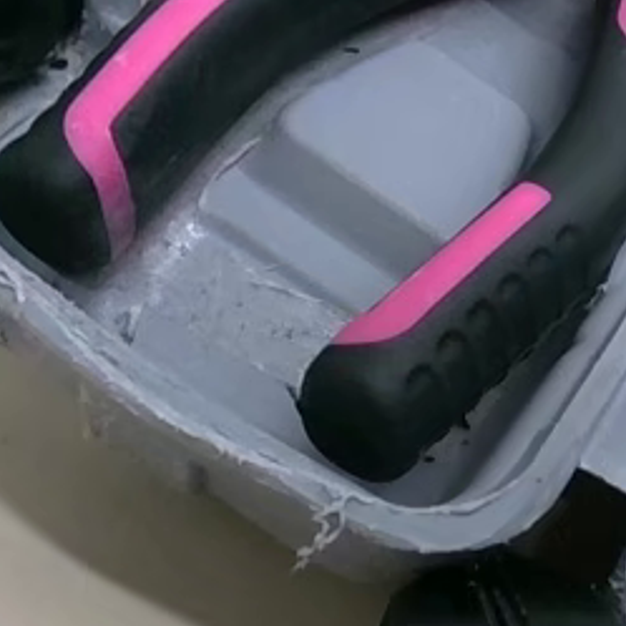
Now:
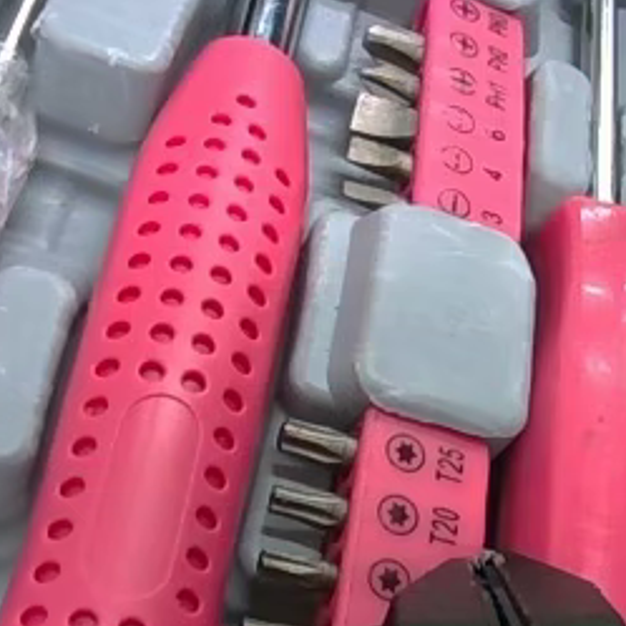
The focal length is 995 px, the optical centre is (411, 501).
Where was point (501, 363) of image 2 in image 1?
out of view
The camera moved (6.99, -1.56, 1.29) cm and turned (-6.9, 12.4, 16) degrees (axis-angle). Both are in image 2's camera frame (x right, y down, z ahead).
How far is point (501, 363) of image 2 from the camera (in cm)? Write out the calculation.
Match in image 1: out of view, so can't triangulate
Estimated depth: about 12.2 cm
